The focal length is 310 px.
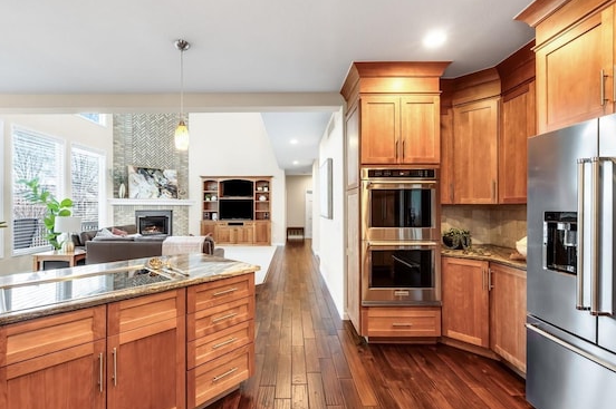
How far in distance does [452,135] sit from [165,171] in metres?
9.15

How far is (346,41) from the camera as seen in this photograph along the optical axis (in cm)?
247

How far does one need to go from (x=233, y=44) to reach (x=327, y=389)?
2712 mm

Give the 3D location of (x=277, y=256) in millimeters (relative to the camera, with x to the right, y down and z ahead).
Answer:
(-804, 1345, 7877)

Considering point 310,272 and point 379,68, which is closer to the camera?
point 379,68

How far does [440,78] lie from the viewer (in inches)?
123

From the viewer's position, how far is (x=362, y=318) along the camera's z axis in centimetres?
288

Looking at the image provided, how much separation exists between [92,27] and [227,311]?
2246mm

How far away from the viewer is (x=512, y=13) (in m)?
2.16

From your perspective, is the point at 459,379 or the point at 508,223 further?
the point at 508,223

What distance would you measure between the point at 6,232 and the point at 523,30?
712 cm

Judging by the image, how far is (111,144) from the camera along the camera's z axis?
8.06 metres

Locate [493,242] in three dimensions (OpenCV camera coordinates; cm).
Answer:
(191, 39, 328)

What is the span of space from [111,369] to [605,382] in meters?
2.40

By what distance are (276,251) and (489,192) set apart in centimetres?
667

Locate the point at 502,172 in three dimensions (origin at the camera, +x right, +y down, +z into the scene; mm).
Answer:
(1710, -284, 2814)

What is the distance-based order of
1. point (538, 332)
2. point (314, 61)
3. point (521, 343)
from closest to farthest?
point (538, 332) → point (521, 343) → point (314, 61)

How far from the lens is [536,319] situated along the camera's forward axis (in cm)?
199

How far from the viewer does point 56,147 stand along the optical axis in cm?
603

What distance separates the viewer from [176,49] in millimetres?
2508

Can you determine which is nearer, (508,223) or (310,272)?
(508,223)

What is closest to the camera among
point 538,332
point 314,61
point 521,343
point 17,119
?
point 538,332

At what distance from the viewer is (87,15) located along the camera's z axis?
204cm
